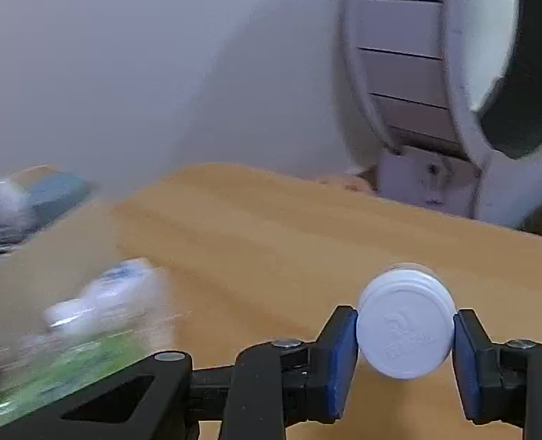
Camera-to-point (22, 71) range, in cm? No need to be exact.
Answer:
87 cm.
Is point (303, 3) less than 70 cm out from the lens?
Answer:
No.
I want to know how far point (143, 293) is from the camera. Report lengths in cm. No need to be exact.
Answer:
34 cm.
For my depth test, please say which of point (392, 137) and point (538, 246) is the farther object.
Answer:
Point (392, 137).
How far away from the viewer does point (71, 353) sit, in cm? No need to be exact.
Answer:
27 cm.
